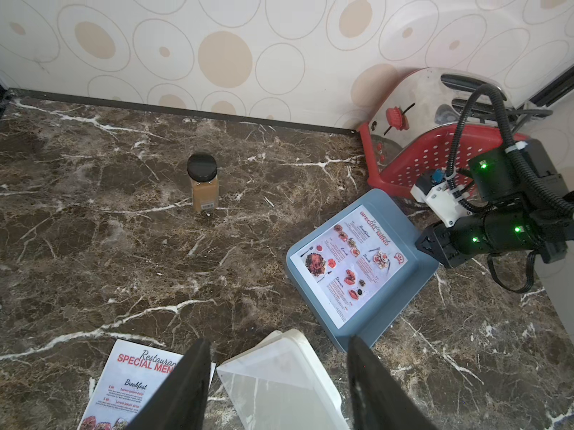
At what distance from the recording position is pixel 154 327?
13.37 inches

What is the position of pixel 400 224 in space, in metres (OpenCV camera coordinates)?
(0.233, 0.018, 0.507)

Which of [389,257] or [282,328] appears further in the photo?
[389,257]

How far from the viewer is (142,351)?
32.4 centimetres

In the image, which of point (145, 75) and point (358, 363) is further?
point (145, 75)

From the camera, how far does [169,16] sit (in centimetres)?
39.3

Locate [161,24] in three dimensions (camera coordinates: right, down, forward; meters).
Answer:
(-0.214, -0.304, 0.400)

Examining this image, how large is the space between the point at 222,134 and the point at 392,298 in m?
0.456

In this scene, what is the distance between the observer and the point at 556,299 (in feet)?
1.929

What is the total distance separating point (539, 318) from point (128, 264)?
31.81 inches

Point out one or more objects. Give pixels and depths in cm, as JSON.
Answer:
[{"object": "holder", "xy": [282, 380], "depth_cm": 21.1}, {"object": "loose menu", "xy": [137, 380], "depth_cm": 31.1}, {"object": "spice jar", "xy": [202, 185], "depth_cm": 35.7}]

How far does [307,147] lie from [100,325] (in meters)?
0.484

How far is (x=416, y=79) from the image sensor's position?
18.39 inches

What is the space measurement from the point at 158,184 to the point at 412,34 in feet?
1.807

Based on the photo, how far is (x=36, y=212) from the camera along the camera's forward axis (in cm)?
35.9

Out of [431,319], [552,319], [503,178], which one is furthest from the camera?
[552,319]

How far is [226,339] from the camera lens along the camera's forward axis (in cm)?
35.9

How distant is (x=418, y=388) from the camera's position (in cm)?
40.6
